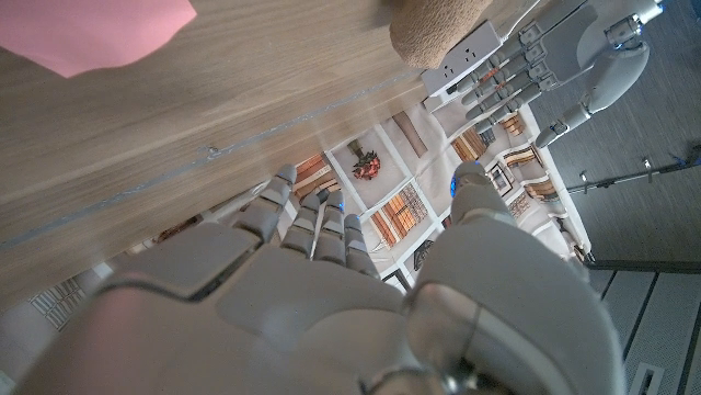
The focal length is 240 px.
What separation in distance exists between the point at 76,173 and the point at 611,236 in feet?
8.23

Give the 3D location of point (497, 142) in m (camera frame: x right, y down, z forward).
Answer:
(0.543, -0.224, 0.925)

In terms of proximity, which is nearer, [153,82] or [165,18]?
[165,18]

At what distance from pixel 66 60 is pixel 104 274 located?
502mm

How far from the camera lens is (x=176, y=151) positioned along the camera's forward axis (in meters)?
0.25

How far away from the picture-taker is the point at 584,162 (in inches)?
63.29

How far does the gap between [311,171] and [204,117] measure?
40.8 cm

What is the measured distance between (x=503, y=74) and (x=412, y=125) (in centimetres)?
45.3

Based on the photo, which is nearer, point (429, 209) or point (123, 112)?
point (123, 112)

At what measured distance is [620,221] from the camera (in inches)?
63.25

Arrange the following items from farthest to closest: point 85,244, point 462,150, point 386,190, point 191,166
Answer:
point 462,150 > point 386,190 > point 85,244 > point 191,166

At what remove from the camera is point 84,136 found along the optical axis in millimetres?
170

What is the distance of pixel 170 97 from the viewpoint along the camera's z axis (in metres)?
0.18

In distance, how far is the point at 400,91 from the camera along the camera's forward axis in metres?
0.54

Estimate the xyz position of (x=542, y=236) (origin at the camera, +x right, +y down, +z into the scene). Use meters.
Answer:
(0.708, 0.106, 0.918)

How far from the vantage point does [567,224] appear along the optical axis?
0.96m

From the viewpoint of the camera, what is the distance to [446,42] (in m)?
0.21

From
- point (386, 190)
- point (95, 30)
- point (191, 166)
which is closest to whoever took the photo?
point (95, 30)

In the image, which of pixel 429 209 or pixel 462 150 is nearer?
pixel 429 209

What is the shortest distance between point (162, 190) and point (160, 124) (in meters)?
0.15

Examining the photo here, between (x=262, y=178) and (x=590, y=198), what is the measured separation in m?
2.14

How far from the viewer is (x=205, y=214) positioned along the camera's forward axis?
522mm

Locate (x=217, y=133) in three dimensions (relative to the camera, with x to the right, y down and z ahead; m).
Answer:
(-0.150, -0.073, 0.265)
